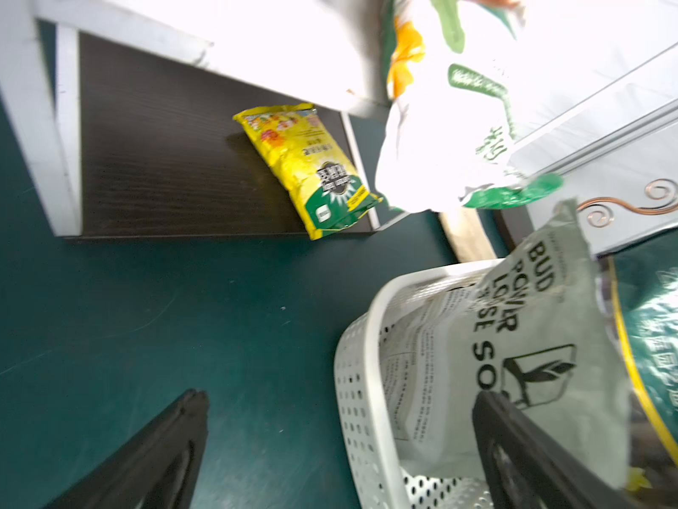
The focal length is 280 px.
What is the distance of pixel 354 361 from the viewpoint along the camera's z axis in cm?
22.8

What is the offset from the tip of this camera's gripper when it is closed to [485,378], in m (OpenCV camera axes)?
(0.085, 0.020, 0.072)

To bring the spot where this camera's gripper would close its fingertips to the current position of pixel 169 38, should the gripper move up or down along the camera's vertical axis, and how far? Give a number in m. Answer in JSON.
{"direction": "up", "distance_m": 0.111}

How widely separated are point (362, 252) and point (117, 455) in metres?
0.291

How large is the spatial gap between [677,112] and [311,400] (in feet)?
2.896

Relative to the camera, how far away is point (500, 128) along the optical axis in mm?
162

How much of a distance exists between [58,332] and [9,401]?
36 mm

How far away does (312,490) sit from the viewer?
0.229 metres

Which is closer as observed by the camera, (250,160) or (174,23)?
(174,23)

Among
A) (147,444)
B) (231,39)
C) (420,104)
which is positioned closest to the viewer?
(147,444)

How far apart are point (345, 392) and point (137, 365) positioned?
154 millimetres

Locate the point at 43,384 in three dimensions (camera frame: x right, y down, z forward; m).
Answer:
(-0.169, 0.070, 0.166)

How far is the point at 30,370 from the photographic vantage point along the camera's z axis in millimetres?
165

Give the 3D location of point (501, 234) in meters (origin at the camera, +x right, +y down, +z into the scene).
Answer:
(0.334, -0.038, 0.581)

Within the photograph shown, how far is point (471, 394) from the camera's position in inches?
6.88

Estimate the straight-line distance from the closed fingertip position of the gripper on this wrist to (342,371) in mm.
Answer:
162

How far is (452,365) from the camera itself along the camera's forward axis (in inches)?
7.53

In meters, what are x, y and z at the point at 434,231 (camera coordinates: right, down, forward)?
(0.150, -0.034, 0.443)

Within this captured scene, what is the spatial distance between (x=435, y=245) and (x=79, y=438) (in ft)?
1.357

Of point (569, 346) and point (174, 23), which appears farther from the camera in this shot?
point (569, 346)

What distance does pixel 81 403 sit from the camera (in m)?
0.173

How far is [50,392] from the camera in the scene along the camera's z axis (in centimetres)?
16.7

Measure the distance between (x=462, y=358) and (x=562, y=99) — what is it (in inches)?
25.40

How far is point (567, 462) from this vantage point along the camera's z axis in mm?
66

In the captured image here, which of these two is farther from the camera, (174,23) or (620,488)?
(620,488)

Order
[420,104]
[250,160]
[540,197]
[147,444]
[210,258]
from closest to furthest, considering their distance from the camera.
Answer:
1. [147,444]
2. [420,104]
3. [540,197]
4. [210,258]
5. [250,160]

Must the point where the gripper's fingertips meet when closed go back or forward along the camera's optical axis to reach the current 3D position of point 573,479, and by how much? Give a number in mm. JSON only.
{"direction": "back", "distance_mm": 34}
